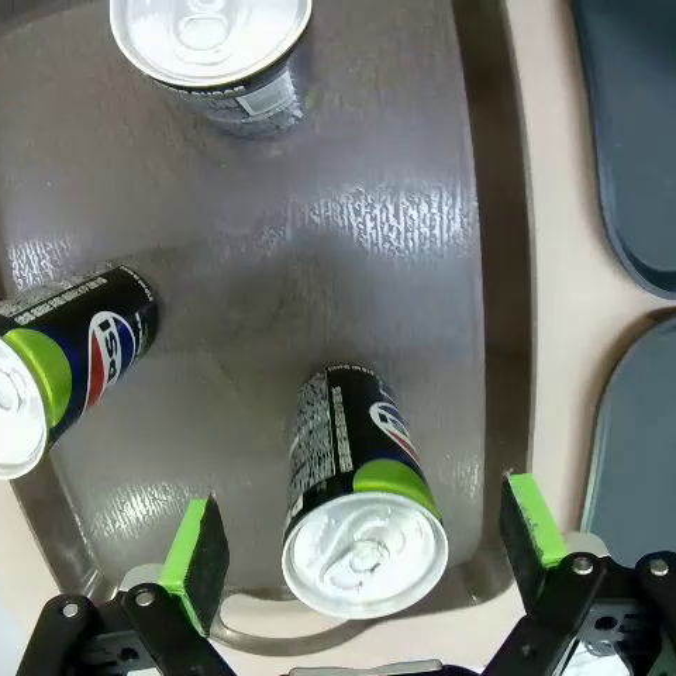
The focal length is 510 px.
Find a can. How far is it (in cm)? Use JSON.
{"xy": [365, 542], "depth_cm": 14.6}
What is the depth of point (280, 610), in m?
0.297
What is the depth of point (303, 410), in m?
0.223
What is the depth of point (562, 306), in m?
0.251
